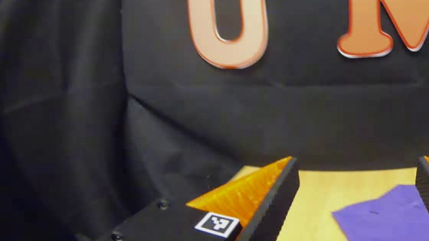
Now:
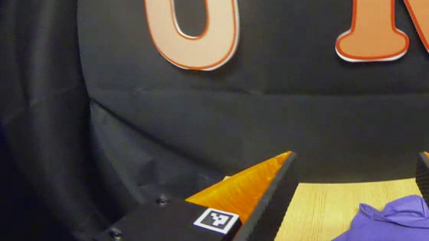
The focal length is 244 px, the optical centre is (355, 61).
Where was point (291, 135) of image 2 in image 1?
[307, 122]
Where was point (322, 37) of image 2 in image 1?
[329, 39]
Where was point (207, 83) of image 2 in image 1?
[239, 78]
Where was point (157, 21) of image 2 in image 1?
[199, 28]
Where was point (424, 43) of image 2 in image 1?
[405, 42]
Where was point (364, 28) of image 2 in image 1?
[358, 32]
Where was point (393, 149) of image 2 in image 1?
[390, 135]
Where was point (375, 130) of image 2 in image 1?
[373, 116]
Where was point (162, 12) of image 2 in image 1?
[204, 22]
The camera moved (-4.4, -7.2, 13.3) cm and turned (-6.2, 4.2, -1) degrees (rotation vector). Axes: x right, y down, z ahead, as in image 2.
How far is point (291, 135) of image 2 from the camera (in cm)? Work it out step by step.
Same point in image 1: (307, 122)
Lens distortion: too large to triangulate
Estimated depth ≈ 50.0 cm
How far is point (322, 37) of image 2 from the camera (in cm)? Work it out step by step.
Same point in image 1: (329, 39)
Lens distortion: too large to triangulate
Estimated depth ≈ 41.6 cm
